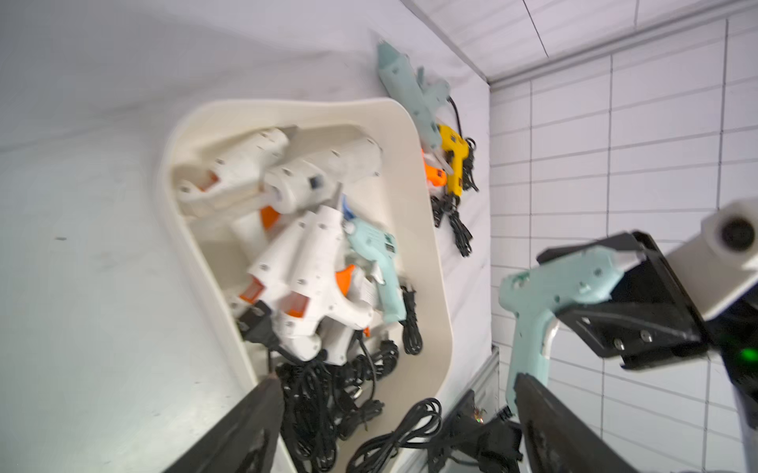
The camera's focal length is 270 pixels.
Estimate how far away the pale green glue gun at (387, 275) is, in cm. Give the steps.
Actual size ≈ 12.7 cm
Edge pixels: (363, 220), (405, 317)
Apparent size = sqrt((405 - 363)^2 + (317 - 220)^2) = 106 px
Distance = focal length * actual size / apparent size = 270 * 12.7 / 106 = 32.3 cm
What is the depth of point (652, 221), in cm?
56.8
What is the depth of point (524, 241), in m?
0.729
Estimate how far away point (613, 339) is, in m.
0.202
